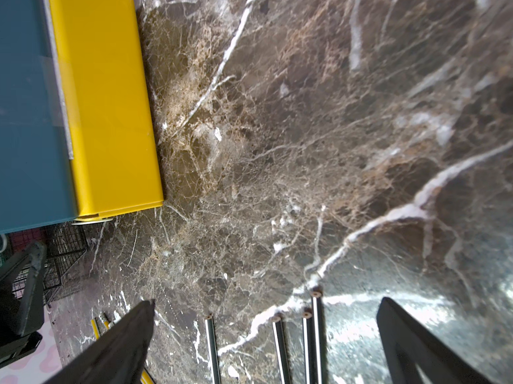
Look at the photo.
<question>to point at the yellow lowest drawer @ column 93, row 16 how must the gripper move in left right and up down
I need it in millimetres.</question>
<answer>150 mm to the left and 127 mm up.</answer>
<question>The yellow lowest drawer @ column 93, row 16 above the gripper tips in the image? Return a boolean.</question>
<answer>True.</answer>
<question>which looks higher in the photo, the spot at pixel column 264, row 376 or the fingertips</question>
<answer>The fingertips.</answer>
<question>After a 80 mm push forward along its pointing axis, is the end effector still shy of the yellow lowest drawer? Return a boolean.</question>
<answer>True</answer>
